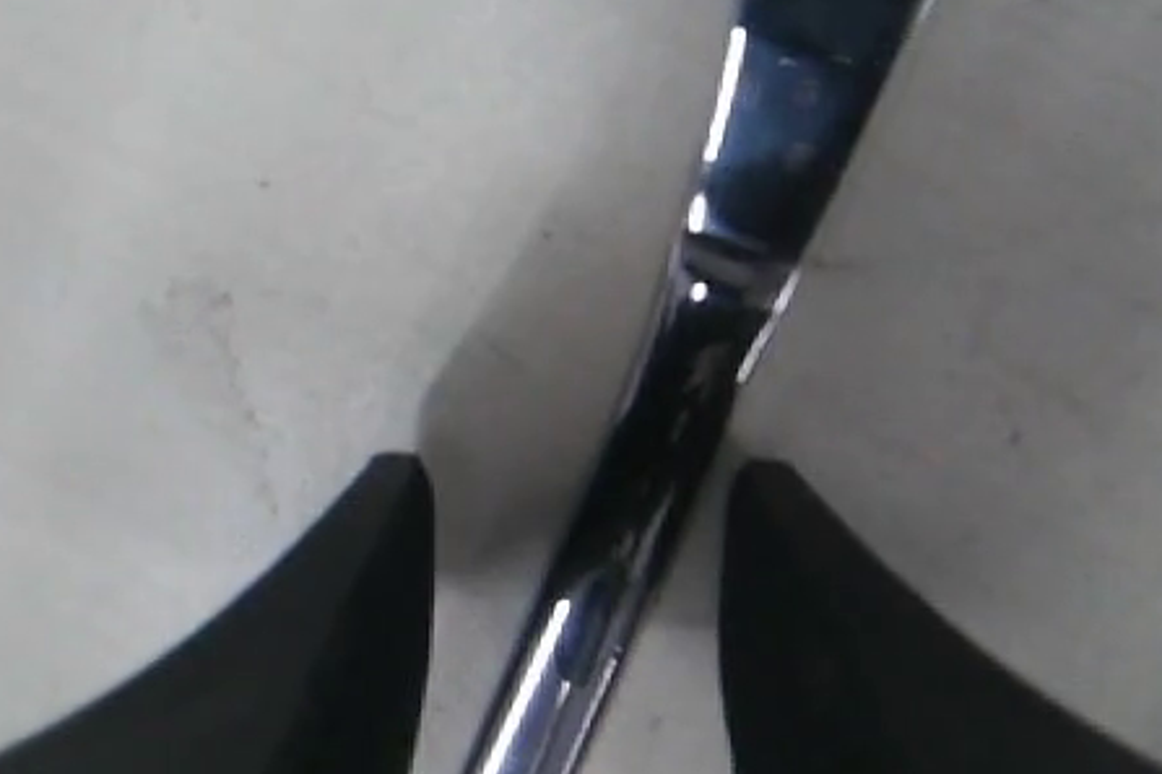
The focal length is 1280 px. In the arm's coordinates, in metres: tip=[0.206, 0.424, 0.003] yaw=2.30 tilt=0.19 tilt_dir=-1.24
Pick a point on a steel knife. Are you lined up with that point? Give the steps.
Steel knife: pixel (809, 45)
Going straight down, the gripper lands at: (570, 564)
Error right in the image ≈ 0.018 m
Error up in the image ≈ 0.051 m
Image right, in the arm's axes = (cos(yaw), sin(yaw)) = (cos(2.30), sin(2.30)) = (-0.666, 0.746)
Image up, in the arm's axes = (-sin(yaw), cos(yaw)) = (-0.746, -0.666)
Move = error right × image right + error up × image up = 0.018 × (-0.666, 0.746) + 0.051 × (-0.746, -0.666) = (-0.050, -0.021) m
Goal = tip + move = (0.206, 0.424) + (-0.050, -0.021) = (0.156, 0.403) m
Length of the move = √((-0.050)² + (-0.021)²) = 0.054 m
Lined up (within 0.02 m)? 0.054 ≥ 0.02, so no
